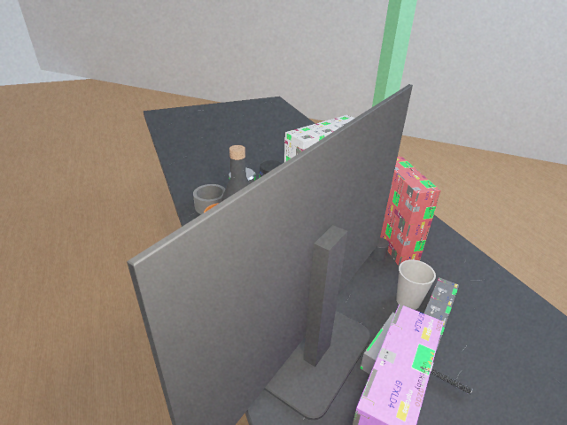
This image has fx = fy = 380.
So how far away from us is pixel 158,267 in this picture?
about 0.288 meters
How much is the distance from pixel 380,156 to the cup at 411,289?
about 0.289 meters
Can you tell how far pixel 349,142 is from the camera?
about 0.514 meters
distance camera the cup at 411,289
about 0.758 meters
